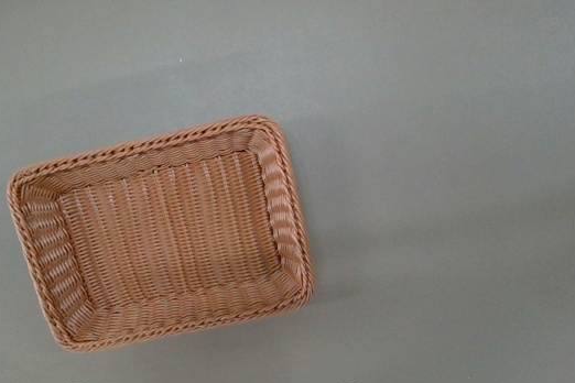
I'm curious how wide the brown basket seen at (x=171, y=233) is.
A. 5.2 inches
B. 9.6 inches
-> B
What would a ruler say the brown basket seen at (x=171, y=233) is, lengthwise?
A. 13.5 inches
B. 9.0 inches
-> A
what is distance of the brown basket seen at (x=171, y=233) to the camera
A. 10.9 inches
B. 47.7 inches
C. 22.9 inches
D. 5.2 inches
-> C
